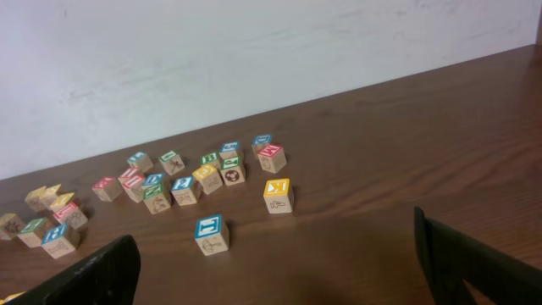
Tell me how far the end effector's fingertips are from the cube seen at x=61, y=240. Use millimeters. 402
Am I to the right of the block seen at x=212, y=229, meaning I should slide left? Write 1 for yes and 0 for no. 1
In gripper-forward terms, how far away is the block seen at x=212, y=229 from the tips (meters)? 0.171
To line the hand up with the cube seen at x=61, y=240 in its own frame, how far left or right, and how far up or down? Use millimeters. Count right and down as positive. -283, 192
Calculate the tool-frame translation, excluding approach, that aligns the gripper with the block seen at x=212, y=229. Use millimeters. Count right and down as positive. -64, 136
